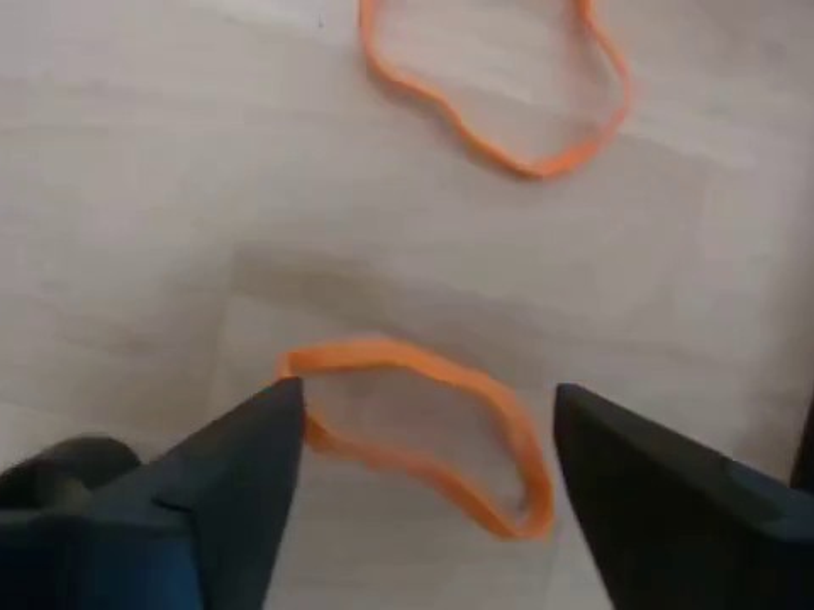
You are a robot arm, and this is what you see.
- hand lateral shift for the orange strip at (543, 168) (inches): 1.1 right
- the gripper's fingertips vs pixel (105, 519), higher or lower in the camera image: higher
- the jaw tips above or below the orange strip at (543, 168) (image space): below
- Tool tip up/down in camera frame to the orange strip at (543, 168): up
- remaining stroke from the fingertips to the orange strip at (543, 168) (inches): 1.5
